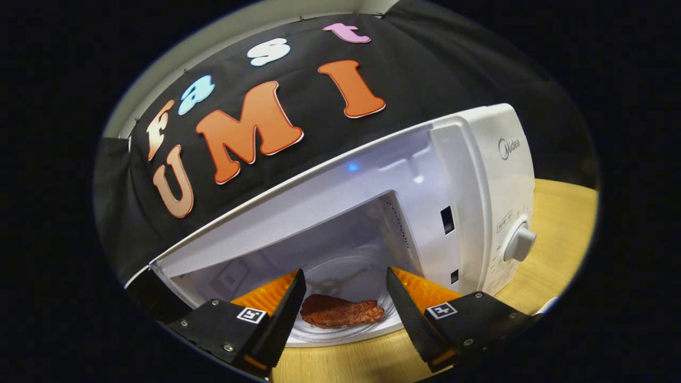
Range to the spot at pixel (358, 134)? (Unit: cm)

about 48.9 cm

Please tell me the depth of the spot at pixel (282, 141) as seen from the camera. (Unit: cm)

about 46.7 cm

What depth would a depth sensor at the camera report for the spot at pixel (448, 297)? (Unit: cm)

about 7.9 cm

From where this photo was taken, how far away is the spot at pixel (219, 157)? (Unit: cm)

about 44.9 cm

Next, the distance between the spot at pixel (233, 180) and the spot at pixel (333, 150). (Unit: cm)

about 34.0 cm

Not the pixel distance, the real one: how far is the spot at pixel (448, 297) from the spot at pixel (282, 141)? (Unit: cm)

about 53.0 cm

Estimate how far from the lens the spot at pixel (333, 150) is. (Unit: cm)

about 48.8 cm

